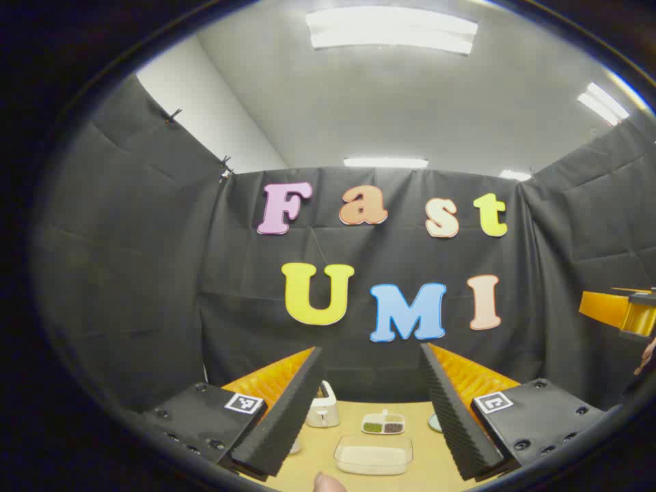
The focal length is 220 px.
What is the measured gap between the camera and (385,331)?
0.953 m

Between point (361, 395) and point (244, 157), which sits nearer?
point (361, 395)

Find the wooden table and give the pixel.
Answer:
(426, 471)

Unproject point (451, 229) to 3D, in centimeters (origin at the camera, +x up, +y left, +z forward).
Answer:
(9.7, -61.3, 96.8)

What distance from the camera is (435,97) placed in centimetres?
156.5

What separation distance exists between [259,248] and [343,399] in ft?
3.441

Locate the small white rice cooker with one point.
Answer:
(322, 408)

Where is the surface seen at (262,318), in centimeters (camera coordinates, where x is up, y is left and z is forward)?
(-42.7, 36.5, 107.0)

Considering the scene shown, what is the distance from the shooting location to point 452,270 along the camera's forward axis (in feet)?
3.041

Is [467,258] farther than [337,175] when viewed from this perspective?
No

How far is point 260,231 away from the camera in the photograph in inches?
49.13

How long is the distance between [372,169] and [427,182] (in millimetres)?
337

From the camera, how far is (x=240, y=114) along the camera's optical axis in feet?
7.387

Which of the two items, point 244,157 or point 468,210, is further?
point 244,157

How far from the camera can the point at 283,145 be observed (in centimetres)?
309.1

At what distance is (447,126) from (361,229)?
81.27 inches

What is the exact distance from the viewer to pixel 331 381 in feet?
3.063

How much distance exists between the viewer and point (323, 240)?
114.3 cm

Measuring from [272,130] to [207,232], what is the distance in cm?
232.4
